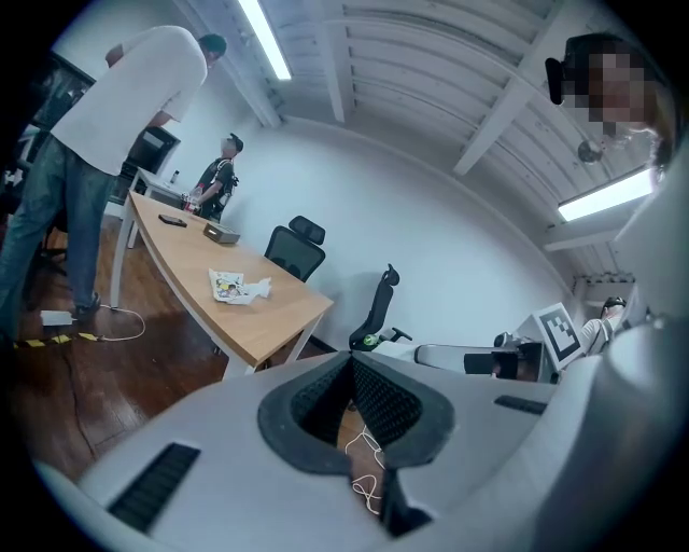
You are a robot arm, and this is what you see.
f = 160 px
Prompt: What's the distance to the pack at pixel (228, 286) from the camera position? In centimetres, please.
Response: I'd estimate 38.9 centimetres.

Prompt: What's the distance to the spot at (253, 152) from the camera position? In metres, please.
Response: That's 2.084 metres.

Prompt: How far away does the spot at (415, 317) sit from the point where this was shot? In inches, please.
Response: About 69.2 inches from the camera.

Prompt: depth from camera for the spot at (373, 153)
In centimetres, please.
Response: 187.3 centimetres, roughly.

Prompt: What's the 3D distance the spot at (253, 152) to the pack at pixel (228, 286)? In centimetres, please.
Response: Roughly 289.7 centimetres.

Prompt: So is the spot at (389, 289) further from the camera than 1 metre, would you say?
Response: yes

